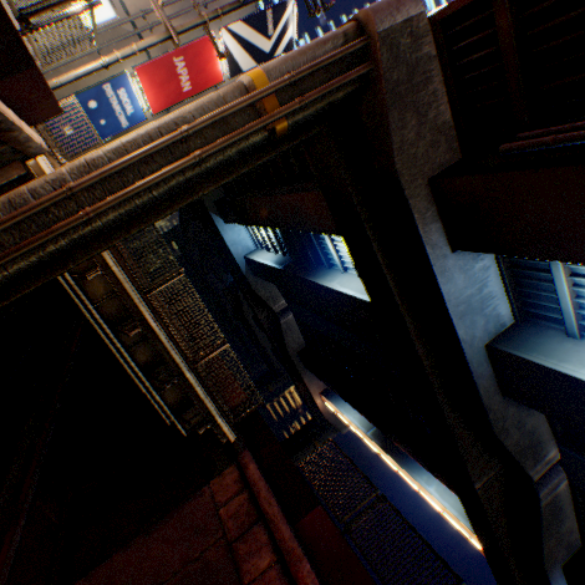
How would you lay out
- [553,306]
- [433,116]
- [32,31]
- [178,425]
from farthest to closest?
[178,425] → [553,306] → [433,116] → [32,31]

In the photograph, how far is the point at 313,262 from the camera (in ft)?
82.3

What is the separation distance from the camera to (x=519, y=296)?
1228 centimetres

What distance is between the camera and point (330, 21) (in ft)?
161

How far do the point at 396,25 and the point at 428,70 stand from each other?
4.30 ft

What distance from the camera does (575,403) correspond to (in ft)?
34.5

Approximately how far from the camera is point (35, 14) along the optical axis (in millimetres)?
5688

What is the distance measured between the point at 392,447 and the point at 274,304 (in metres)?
15.9

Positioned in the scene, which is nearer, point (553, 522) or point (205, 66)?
point (553, 522)

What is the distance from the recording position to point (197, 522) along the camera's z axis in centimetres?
1064

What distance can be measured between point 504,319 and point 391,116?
7121 millimetres

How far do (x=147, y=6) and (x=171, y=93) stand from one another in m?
3.69

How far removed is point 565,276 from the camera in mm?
10383

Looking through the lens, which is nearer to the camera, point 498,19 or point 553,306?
point 498,19

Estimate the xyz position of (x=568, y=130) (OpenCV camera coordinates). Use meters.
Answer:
(5.35, -3.16, 7.89)

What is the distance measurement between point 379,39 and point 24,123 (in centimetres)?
776

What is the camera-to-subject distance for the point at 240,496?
1069 centimetres

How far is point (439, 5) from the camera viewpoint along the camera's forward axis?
5462 cm

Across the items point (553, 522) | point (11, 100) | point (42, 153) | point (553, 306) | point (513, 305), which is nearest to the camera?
point (11, 100)

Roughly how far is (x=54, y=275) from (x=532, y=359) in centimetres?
1221

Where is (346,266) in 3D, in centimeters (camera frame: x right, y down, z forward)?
(295, -141, 2203)

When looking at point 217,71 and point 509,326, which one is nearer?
point 509,326

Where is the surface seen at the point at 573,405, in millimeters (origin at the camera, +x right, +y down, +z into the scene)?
(7278, 2924, 10631)
